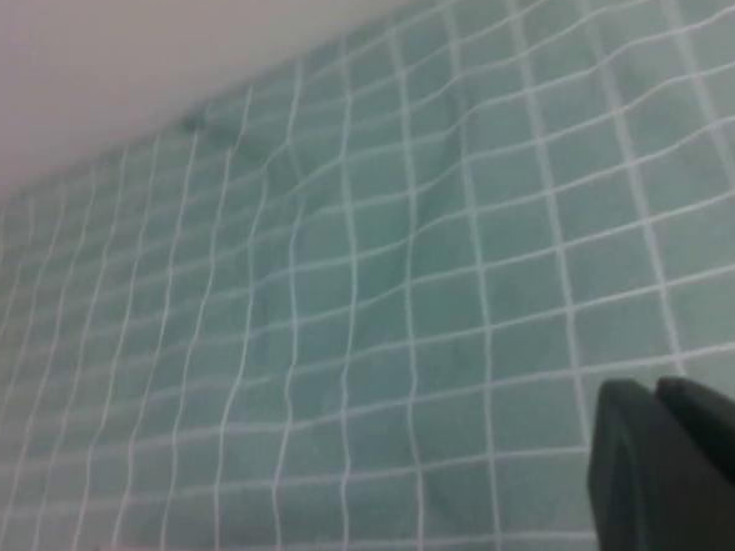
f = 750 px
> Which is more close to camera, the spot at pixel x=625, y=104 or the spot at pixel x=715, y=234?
the spot at pixel x=715, y=234
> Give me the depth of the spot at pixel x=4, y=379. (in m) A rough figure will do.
approx. 0.73 m
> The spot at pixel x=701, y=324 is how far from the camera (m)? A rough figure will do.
approx. 0.37 m
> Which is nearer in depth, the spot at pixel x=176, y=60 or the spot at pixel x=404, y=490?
the spot at pixel x=404, y=490
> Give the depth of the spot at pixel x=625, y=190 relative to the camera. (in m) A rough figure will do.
approx. 0.43 m
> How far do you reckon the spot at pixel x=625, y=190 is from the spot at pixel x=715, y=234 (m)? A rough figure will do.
approx. 0.06 m
